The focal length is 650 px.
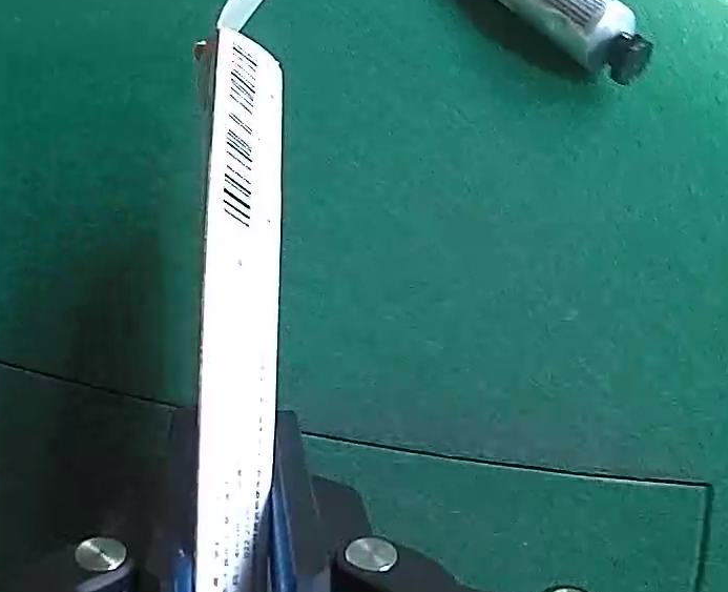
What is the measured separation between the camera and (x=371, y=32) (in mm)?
196

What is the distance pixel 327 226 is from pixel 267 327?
0.071 metres

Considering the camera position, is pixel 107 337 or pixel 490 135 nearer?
pixel 107 337

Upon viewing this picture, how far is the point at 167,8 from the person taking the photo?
0.662 feet

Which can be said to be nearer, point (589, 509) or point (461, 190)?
point (589, 509)

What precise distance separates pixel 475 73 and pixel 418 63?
18mm

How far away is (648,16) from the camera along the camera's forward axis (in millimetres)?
202

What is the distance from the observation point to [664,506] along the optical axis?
14.2cm

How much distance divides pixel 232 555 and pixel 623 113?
168 millimetres

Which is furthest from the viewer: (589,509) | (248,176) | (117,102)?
(117,102)

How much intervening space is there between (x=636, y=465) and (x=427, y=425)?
0.054m

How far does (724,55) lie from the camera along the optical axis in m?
0.196

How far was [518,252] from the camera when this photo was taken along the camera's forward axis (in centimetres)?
16.7

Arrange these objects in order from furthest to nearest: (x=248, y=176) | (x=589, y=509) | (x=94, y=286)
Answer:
(x=94, y=286) → (x=589, y=509) → (x=248, y=176)

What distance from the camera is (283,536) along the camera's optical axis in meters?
0.086

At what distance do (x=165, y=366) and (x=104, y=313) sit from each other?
0.023 metres

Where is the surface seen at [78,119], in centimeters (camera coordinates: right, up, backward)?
(-8.9, 5.6, -18.4)

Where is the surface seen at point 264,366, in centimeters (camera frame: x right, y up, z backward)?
(-1.6, -1.1, -10.0)

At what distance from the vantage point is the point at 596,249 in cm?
16.8

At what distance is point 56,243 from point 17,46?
3.56 inches

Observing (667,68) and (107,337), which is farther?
(667,68)

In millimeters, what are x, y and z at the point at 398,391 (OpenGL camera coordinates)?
(9, -23, -154)

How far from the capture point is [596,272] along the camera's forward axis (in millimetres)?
165
